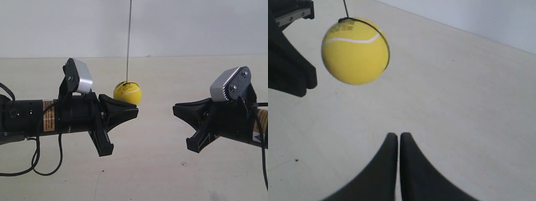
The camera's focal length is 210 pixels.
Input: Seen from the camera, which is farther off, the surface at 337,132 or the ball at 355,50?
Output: surface at 337,132
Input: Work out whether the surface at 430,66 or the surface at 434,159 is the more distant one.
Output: surface at 430,66
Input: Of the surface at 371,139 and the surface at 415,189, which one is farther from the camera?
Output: surface at 371,139
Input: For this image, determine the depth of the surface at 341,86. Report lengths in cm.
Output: 40.5
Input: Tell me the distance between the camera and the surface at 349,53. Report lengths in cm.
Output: 13.4
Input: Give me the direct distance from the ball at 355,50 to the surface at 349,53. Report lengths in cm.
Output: 0.5
